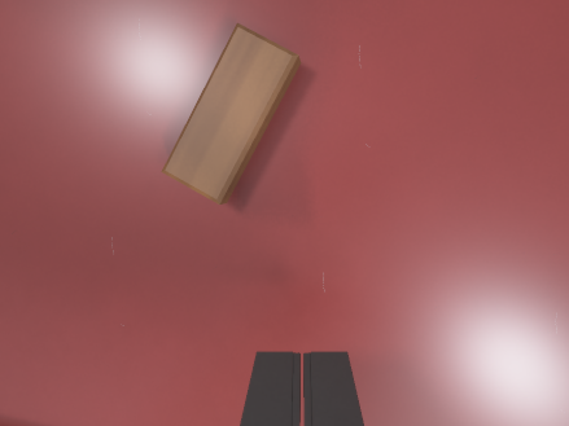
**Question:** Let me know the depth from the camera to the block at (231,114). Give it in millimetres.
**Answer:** about 119 millimetres

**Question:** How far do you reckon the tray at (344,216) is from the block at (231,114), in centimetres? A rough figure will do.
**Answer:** about 5 centimetres

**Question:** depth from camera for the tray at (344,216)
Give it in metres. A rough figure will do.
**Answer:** about 0.13 metres

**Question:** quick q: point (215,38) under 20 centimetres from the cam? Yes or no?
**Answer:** yes

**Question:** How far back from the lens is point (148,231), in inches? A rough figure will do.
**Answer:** about 5 inches

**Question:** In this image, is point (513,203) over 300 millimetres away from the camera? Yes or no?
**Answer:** no

